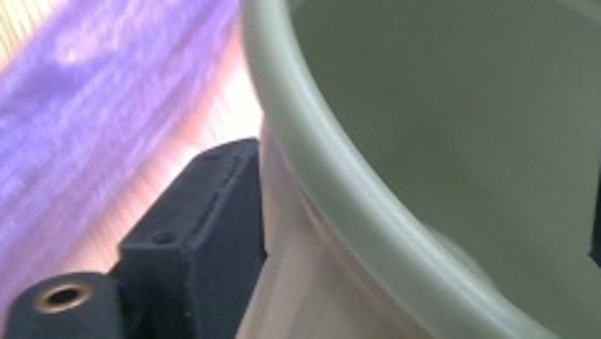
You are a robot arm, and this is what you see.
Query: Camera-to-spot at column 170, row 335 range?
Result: 7.1cm
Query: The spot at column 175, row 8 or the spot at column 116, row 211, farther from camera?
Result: the spot at column 175, row 8
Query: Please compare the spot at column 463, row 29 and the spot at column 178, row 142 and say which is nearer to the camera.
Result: the spot at column 463, row 29
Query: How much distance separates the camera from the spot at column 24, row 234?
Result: 25.5cm
